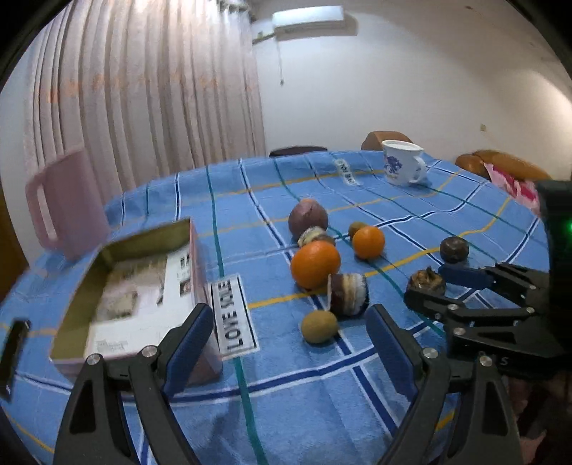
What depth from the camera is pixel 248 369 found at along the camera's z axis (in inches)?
5.40

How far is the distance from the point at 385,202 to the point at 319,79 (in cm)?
250.3

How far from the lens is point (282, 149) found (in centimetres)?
227.9

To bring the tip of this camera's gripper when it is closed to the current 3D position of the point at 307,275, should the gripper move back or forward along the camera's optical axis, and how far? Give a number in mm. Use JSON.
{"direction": "forward", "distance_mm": 54}

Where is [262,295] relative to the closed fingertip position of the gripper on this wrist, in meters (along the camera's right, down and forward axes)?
(-0.023, 0.011, 0.071)

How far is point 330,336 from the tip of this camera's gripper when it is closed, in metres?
0.047

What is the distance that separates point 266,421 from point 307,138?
2763 mm

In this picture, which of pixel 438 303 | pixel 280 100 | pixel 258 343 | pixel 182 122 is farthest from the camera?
pixel 280 100

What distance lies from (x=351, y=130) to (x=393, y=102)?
2.164ft

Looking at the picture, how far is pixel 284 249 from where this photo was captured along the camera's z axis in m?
0.264

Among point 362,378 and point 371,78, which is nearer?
point 362,378

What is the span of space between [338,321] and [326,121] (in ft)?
8.743

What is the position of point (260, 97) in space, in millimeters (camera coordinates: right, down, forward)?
(-334, -1830, 2228)

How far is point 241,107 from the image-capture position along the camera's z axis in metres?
1.908

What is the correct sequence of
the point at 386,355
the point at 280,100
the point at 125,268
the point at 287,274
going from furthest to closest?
the point at 280,100 → the point at 125,268 → the point at 287,274 → the point at 386,355

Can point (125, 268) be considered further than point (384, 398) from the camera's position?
Yes

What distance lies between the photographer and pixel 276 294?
7.86 inches

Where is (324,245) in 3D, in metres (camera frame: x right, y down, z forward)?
(0.032, -0.001, 0.194)

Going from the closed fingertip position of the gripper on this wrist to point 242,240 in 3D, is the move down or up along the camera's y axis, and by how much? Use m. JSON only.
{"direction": "up", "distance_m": 0.043}

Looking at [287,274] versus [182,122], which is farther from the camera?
[182,122]

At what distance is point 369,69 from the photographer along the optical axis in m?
1.781

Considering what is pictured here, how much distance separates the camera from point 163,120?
108.9cm

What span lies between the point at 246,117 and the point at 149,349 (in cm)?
247.4

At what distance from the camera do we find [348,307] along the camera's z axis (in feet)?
0.517

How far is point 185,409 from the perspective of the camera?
106mm

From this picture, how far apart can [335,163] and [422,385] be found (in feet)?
1.671

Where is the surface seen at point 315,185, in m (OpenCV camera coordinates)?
(0.059, -0.133, 0.459)
